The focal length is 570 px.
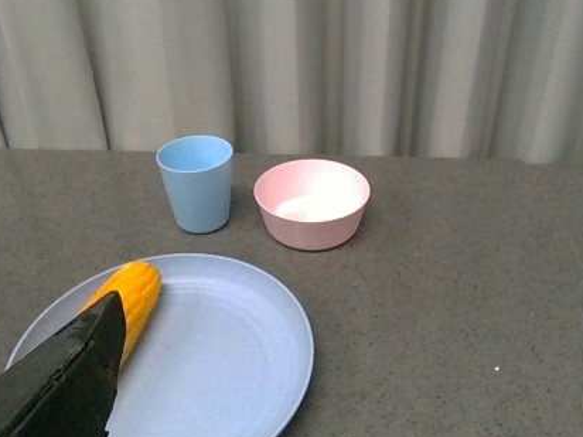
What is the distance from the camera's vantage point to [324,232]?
1.793ft

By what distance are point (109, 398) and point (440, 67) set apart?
0.657m

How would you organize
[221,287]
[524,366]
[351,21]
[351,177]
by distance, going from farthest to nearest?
1. [351,21]
2. [351,177]
3. [221,287]
4. [524,366]

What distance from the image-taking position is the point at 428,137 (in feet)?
2.415

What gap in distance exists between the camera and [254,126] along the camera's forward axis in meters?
0.740

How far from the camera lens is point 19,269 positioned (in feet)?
1.826

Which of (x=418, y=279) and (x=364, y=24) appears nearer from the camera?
(x=418, y=279)

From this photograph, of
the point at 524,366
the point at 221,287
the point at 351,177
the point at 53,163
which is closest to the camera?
the point at 524,366

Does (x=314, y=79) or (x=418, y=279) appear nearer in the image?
(x=418, y=279)

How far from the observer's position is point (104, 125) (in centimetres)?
75.7

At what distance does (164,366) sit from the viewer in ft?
1.455

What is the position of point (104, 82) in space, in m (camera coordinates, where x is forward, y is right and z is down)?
(0.715, -0.241, -0.175)

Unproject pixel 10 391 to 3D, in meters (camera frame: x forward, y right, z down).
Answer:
(0.075, -0.037, 0.022)

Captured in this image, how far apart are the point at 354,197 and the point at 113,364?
515 mm

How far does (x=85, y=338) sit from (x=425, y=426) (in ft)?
1.179

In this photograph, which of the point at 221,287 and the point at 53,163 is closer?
the point at 221,287

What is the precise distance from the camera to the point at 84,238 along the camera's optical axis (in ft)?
1.952

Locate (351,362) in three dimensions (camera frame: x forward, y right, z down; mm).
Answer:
(448, 47, 112)

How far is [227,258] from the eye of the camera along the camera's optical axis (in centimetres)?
50.8

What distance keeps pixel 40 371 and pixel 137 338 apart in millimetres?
407

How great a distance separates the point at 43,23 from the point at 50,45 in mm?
28

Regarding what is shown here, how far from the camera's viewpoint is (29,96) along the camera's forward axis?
2.315 feet

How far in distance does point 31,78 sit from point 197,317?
40.9 cm
